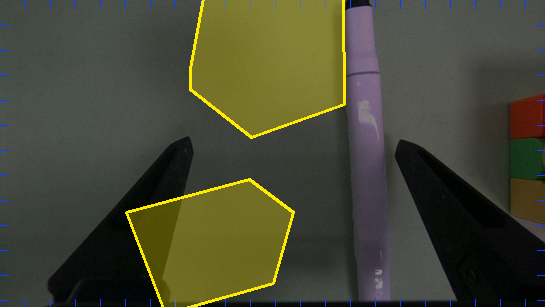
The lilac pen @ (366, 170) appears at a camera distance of 0.125 m.
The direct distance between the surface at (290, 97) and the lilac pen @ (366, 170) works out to 0.054 m.
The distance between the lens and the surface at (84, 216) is 0.154 m.
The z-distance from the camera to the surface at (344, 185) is 0.140 m.
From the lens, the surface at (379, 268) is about 0.124 m away.
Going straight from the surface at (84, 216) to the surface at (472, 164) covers 0.208 m.
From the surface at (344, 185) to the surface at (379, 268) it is 0.041 m.
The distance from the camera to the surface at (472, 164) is 0.135 m.
